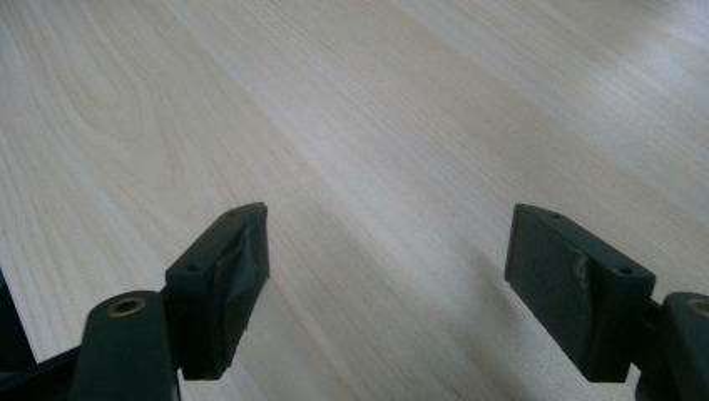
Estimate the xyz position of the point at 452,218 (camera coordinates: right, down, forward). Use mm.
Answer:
(35, 6, 127)

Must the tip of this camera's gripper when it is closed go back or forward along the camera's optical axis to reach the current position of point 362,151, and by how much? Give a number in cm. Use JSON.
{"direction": "forward", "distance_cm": 2.6}

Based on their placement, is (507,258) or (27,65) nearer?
(507,258)

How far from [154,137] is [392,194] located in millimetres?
100

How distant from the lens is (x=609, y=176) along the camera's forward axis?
5.07 inches

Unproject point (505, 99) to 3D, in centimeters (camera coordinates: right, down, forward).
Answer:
(6.0, -4.0, 14.3)

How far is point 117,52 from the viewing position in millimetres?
169

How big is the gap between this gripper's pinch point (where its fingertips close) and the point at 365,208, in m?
0.02

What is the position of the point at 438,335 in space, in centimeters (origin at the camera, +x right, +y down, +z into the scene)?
(2.7, 4.2, 11.4)

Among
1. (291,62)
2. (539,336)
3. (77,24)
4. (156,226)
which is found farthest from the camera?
(77,24)

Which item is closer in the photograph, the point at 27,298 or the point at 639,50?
the point at 27,298

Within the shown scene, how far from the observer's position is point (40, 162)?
14.8 cm

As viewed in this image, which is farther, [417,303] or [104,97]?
[104,97]

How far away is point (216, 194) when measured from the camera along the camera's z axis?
13.5 cm

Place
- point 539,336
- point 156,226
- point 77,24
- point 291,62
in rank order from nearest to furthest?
1. point 539,336
2. point 156,226
3. point 291,62
4. point 77,24

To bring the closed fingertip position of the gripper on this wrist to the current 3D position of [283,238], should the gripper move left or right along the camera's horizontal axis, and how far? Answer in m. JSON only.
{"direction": "left", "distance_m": 0.033}

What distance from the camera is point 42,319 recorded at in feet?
0.40

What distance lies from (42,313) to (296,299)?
8.8cm

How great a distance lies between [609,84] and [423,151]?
80 mm

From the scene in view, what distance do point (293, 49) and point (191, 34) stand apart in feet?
0.17

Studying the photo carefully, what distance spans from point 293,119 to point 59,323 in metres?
0.11

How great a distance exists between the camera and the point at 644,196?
0.411ft

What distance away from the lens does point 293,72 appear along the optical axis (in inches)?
6.09

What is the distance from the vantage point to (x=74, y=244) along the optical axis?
5.21 inches

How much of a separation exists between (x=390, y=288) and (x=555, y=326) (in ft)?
0.17

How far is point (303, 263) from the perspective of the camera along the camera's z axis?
0.405ft

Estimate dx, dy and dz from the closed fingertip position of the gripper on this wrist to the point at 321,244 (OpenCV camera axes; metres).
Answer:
(-0.020, 0.007, 0.014)
